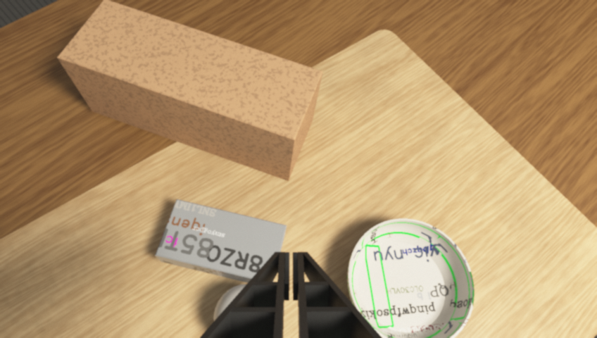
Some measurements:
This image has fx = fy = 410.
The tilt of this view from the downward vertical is 26 deg.
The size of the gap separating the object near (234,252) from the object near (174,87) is 0.046 m.
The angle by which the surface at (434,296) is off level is 0 deg.
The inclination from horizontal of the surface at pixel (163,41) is 0 deg.
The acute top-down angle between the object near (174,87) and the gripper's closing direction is 20 deg.
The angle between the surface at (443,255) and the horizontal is 55 deg.
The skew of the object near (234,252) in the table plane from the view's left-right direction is 12 deg.
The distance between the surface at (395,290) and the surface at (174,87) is 0.226 m.
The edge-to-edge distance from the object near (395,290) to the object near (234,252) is 0.052 m.
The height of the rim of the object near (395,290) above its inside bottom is 0.023 m.
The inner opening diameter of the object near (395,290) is 0.090 m.
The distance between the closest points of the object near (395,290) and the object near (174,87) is 0.078 m.
